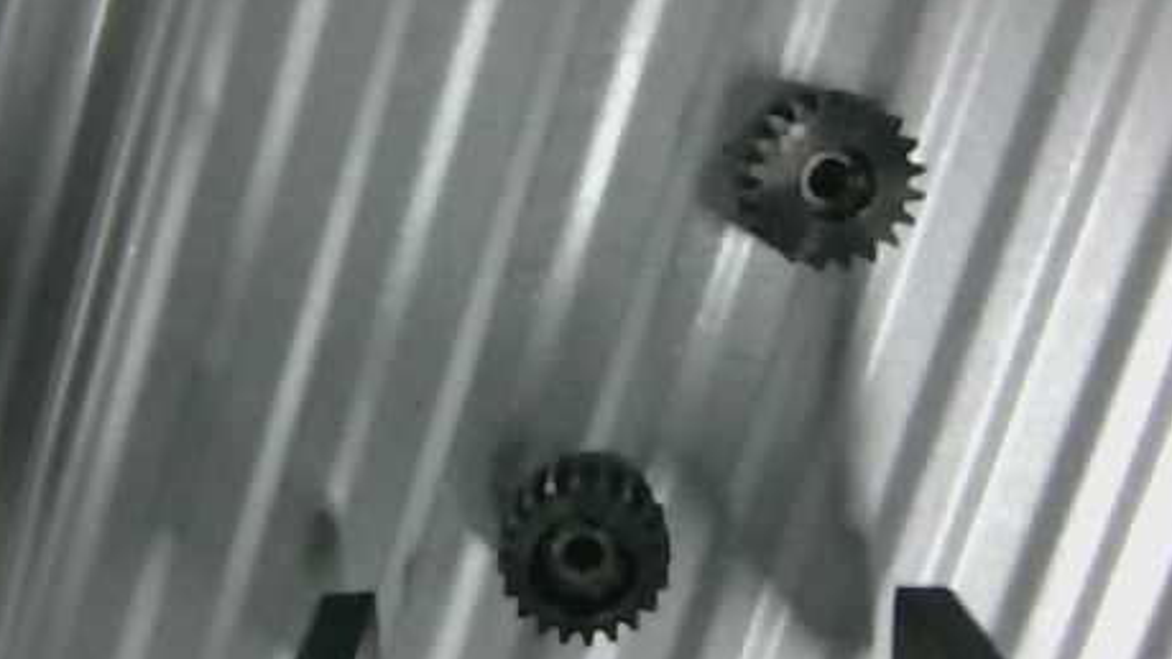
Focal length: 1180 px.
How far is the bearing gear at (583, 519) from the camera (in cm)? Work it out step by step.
Real span ≈ 2.2 cm
Edge pixels: (583, 453), (583, 637)
Span in pixels = 637 - 453 = 184 px
Depth = focal length × real span / span in pixels = 1180 × 2.2 / 184 = 14.1 cm
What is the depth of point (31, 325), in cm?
15.0
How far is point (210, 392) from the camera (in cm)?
15.3
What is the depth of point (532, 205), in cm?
15.0
